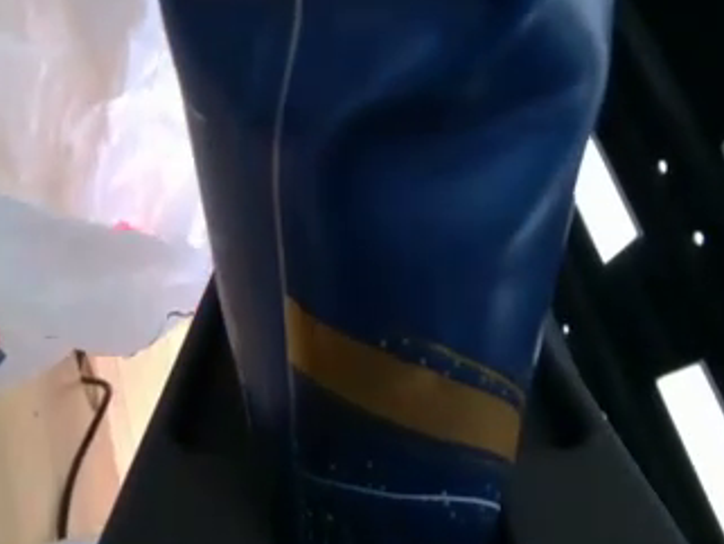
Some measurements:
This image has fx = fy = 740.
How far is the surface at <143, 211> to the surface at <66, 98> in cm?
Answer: Around 6.9 cm.
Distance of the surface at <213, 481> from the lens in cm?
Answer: Around 7.5 cm.
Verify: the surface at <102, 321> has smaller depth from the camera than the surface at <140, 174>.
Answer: Yes.
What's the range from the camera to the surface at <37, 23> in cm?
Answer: Around 34.8 cm.
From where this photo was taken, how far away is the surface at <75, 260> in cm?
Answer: Around 19.2 cm.
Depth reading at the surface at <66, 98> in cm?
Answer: Around 34.3 cm.
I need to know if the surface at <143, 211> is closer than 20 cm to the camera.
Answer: No.
